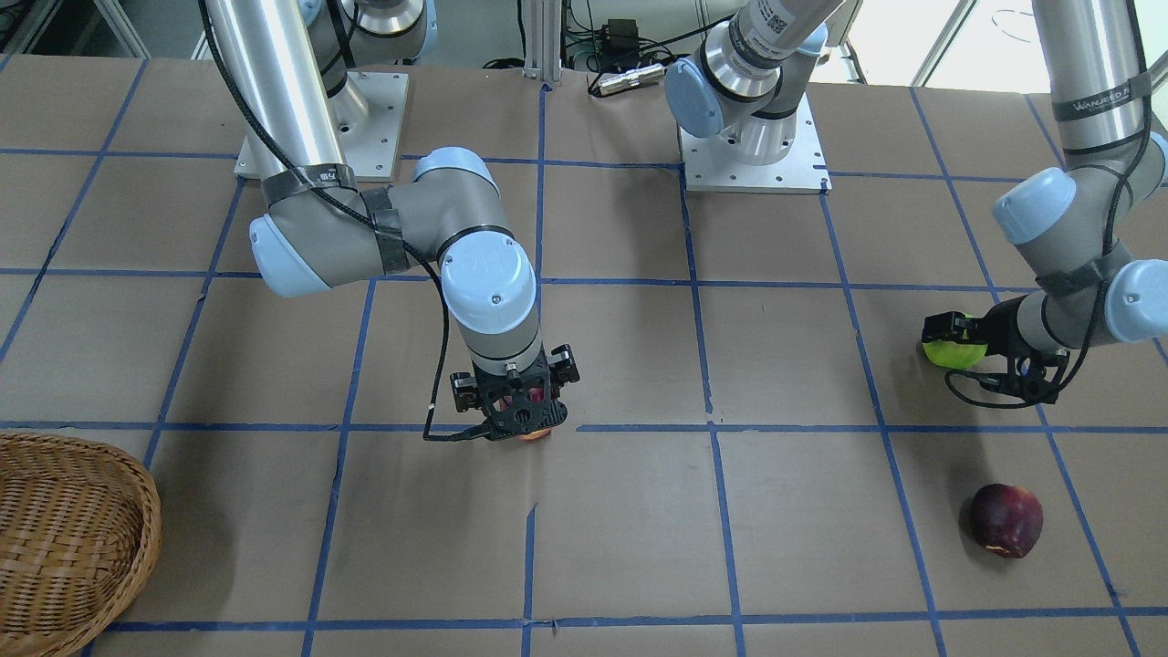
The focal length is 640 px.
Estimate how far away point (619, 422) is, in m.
0.862
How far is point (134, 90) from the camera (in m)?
1.139
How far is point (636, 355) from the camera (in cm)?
91.1
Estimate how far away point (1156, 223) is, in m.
1.089
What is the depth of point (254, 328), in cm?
90.7
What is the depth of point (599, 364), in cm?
90.4
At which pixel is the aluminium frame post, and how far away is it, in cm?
(543, 18), 109.0 cm
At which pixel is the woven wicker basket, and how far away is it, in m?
(80, 522), 0.747 m
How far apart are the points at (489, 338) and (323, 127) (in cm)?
23.4
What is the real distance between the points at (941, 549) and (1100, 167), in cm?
47.2
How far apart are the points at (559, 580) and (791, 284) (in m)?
0.562
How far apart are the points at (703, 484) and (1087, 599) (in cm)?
48.0
